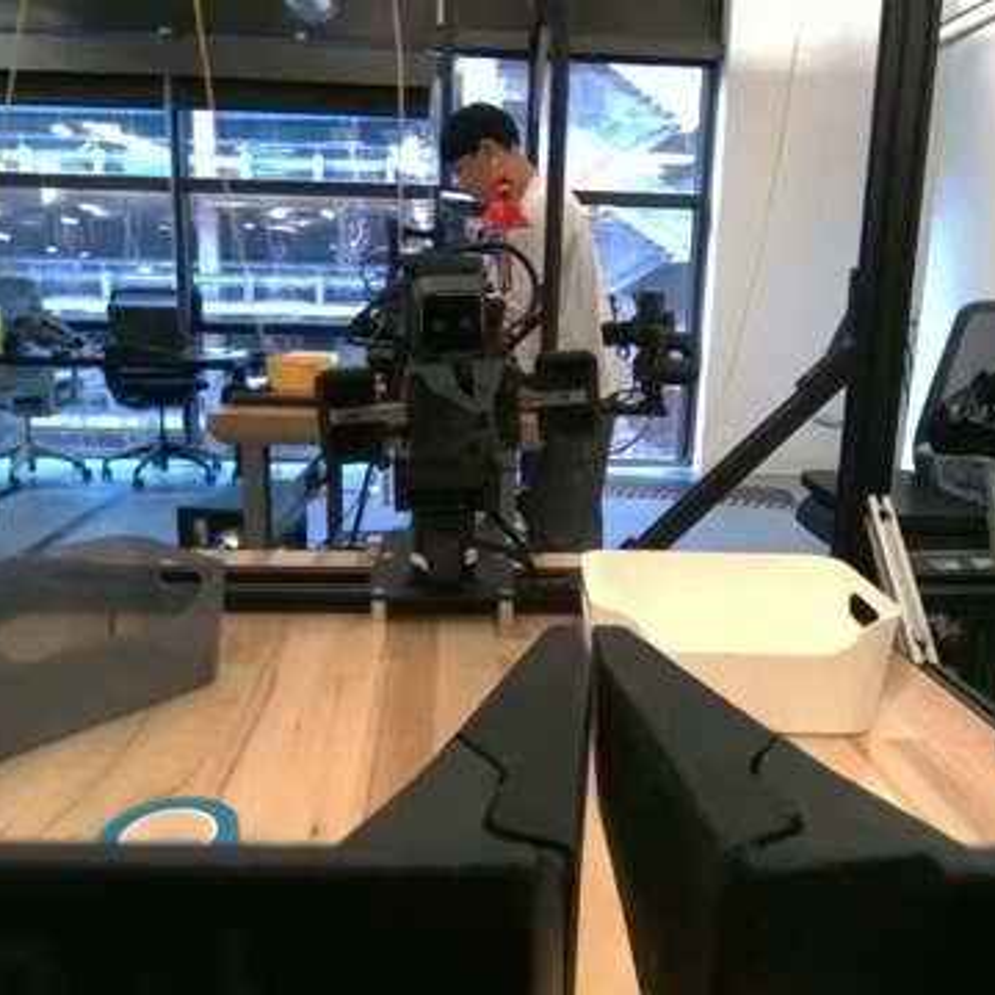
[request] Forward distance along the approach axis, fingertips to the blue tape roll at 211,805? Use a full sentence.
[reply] For the fingertips to be even with the blue tape roll at 211,805, the arm must advance 11.1 in.
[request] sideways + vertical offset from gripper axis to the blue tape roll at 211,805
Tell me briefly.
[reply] Go 6.5 in to the left and 9.7 in down.
